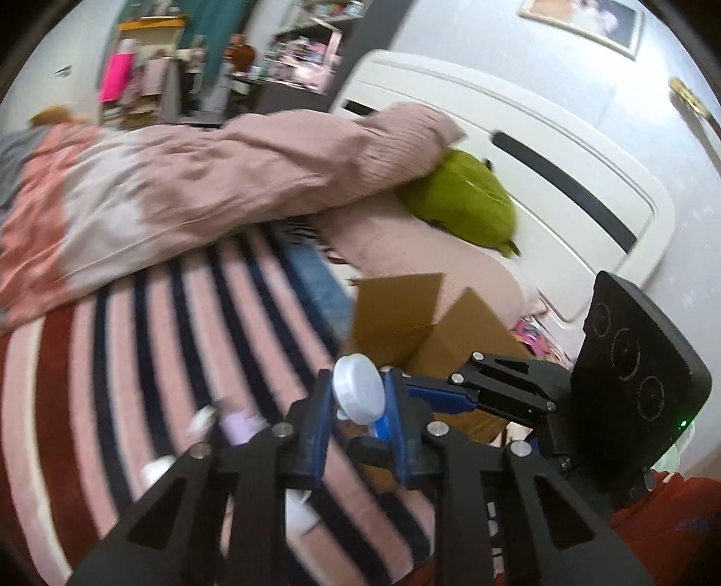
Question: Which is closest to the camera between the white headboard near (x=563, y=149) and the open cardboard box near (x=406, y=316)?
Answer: The open cardboard box

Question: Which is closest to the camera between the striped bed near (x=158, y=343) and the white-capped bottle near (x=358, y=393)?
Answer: The white-capped bottle

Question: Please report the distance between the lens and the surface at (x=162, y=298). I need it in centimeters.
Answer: 34.1 centimeters

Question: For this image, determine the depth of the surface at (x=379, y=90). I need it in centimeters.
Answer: 95.1 centimeters

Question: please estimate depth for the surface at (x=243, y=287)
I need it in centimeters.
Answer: 42.3 centimeters

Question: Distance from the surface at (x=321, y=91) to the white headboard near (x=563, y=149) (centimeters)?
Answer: 117.0 centimeters

